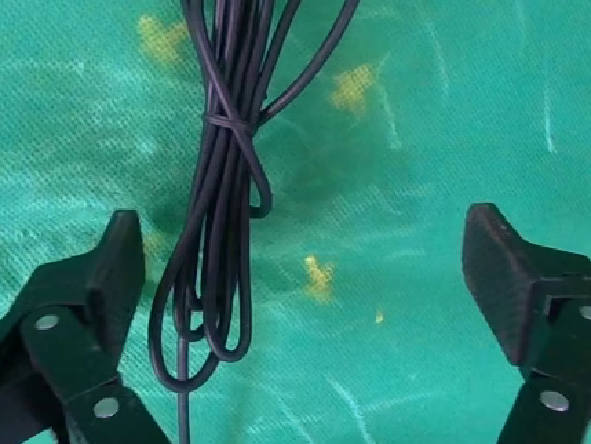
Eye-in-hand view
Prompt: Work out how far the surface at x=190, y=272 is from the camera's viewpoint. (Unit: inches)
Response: ~6.3 inches

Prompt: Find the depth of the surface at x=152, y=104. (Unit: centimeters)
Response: ~15.3 centimeters

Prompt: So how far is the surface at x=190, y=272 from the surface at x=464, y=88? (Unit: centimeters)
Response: ~9.8 centimeters

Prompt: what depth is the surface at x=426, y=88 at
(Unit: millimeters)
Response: ~178 millimeters

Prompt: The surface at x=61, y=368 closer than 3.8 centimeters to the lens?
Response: no

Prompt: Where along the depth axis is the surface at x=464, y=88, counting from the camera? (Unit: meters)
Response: ~0.183 meters

